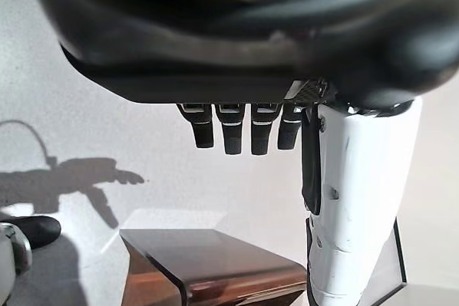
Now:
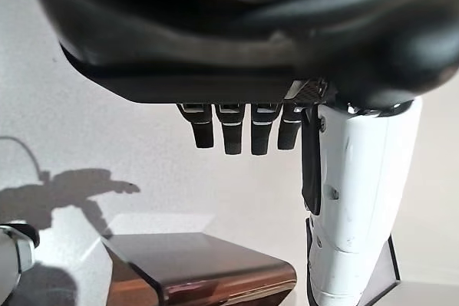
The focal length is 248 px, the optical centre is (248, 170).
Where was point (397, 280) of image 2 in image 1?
[403, 282]
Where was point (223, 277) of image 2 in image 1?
[239, 276]
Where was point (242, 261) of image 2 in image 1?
[256, 261]
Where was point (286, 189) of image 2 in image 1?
[297, 188]
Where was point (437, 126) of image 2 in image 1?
[452, 130]
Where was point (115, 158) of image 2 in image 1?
[134, 155]
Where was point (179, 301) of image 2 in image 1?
[200, 299]
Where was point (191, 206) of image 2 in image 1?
[204, 203]
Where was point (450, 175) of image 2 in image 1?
out of view
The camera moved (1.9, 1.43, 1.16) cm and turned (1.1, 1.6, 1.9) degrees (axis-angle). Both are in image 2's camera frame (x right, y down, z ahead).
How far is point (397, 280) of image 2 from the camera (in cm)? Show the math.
In image 1: (403, 282)
Lens distortion: small
Corrected for the turn = (403, 282) rotated by (-1.1, -1.6, -1.9) degrees = (398, 281)
Parallax in x = 398 − 397 = 1 px, too small to triangulate
Estimated depth ≈ 152.6 cm
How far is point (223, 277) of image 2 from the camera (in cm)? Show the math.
In image 1: (239, 276)
Lens distortion: small
Corrected for the turn = (239, 276) rotated by (-1.1, -1.6, -1.9) degrees = (236, 282)
Parallax in x = 236 − 223 = 13 px
Pixels from centre = 236 − 248 = -12 px
Depth = (focal length × move right − pixels from centre × move ahead) / parallax = (248 × 1.9 − (-12) × 1.16) / 13 = (471.2 − (-13.92)) / 13 = 485.12 / 13 = 37.3 cm
